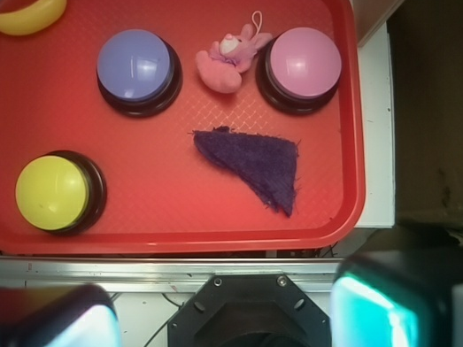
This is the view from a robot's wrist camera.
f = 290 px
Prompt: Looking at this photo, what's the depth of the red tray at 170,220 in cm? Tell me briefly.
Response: 30.0 centimetres from the camera.

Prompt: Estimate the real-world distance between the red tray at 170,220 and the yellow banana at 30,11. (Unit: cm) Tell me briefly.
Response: 27.2 centimetres or so.

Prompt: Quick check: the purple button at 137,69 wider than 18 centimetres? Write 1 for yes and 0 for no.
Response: 0

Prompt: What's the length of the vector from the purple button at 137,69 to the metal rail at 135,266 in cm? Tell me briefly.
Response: Somewhere around 18.9 centimetres.

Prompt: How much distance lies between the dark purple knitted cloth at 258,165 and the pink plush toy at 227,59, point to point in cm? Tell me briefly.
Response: Estimated: 10.7 centimetres.

